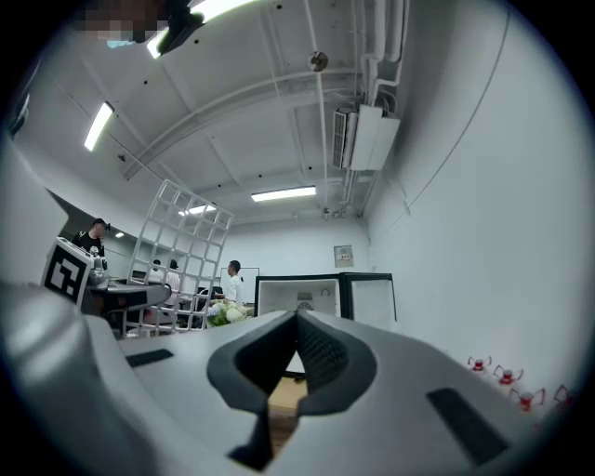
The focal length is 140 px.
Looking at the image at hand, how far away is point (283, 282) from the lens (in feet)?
2.099

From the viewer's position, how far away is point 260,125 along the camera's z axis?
183.0 centimetres

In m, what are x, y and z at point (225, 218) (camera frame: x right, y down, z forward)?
(-2.217, -0.548, 3.957)

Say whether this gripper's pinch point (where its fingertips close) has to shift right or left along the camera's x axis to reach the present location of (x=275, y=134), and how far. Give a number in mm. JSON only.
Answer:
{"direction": "left", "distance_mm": 370}

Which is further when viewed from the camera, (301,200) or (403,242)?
(301,200)

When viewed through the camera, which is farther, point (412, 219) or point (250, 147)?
point (250, 147)

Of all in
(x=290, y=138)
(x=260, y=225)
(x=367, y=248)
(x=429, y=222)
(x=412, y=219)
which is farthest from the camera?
(x=260, y=225)

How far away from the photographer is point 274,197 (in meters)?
2.564

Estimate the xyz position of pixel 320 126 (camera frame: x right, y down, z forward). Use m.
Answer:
(0.349, -1.769, 1.897)

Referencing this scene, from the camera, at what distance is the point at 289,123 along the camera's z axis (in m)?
1.837

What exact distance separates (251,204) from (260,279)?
126.52 inches

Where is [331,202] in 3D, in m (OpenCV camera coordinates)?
(0.802, -0.848, 3.310)

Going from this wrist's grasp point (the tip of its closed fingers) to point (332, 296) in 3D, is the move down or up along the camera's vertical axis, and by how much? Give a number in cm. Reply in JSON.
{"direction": "down", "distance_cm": 28.3}

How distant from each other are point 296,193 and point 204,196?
249.5 cm

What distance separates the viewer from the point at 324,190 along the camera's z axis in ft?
8.611

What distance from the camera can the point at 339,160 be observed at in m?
1.907

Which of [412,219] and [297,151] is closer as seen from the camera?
[412,219]

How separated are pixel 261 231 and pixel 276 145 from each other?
93.95 inches

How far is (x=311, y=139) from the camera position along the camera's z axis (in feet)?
6.939

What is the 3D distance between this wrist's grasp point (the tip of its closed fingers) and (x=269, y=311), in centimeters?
70.3

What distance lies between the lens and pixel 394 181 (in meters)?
1.912

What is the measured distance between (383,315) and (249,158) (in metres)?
2.960

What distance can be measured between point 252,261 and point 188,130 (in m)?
3.207

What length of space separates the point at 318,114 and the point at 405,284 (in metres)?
2.893

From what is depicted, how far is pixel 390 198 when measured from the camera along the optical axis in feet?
7.038

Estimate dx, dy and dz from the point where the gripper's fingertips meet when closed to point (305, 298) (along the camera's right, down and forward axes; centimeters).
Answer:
(4.7, 30.9, 67.3)

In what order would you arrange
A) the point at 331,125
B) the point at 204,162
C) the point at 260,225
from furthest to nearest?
1. the point at 260,225
2. the point at 204,162
3. the point at 331,125
